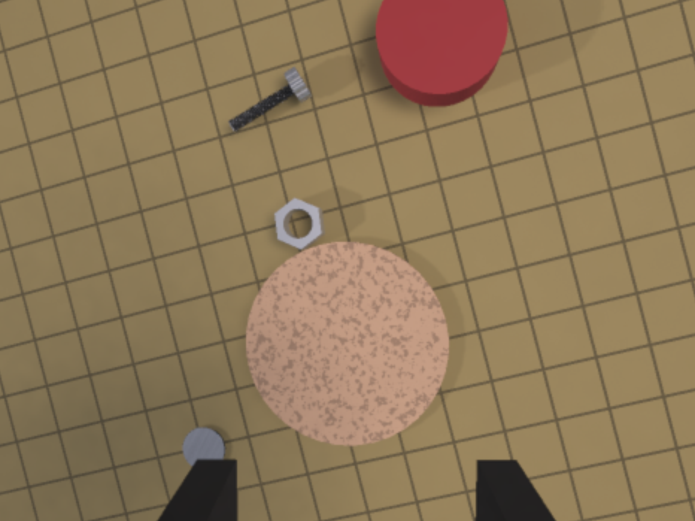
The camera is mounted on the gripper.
> Check whether the distance from the camera to the coaster at pixel (x=346, y=344) exceeds 100 millimetres. Answer yes or no.
Yes.
> I'd like the distance from the camera to the nut at pixel (x=284, y=224). Report lengths in mm. Digits only.
244
> How far does the camera sit from the cap at pixel (x=440, y=38)? Report lengths in mm. Digits only.
221
> Say the depth of the bolt at pixel (x=273, y=100). Report lengths in mm. Digits only.
243
> Estimate how far the coin at pixel (x=203, y=445) lies from the cap at pixel (x=440, y=38) in the physical scene. Report lengths in mm. Digits only.
205
> If I drew a straight line from the bolt at pixel (x=273, y=100) to the nut at pixel (x=284, y=224), how long would it be? Report lengths in mm. Digits only.
54
> Let me know the depth of the coin at pixel (x=203, y=445). Report lengths in mm. Digits only.
259
> Find the distance between the spot at pixel (x=598, y=362) and the camera. Report lengths in mm. Digits only.
238
